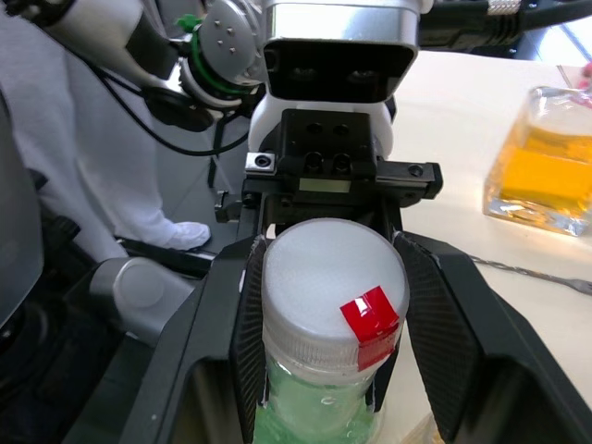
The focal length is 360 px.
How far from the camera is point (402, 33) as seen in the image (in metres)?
0.086

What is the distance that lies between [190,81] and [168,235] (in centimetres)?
88.4

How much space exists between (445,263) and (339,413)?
0.057m

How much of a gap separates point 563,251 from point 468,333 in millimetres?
355

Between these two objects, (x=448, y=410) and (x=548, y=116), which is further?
(x=548, y=116)

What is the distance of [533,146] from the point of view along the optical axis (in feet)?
1.021

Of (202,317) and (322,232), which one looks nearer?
(202,317)

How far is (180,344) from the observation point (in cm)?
6.0

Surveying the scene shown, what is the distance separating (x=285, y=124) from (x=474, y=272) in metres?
0.082

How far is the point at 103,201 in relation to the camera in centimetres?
89.0

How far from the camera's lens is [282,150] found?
0.125m

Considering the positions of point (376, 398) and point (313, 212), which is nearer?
point (376, 398)

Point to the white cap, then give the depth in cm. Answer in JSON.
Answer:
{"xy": [333, 283], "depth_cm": 8.5}

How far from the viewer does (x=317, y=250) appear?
92 millimetres

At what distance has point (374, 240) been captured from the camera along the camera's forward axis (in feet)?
0.306

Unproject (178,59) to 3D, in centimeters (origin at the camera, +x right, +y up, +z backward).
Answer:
(-9.4, 12.9, -29.8)

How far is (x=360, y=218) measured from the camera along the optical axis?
151mm

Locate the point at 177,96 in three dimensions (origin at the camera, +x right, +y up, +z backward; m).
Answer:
(-0.097, 0.100, -0.304)
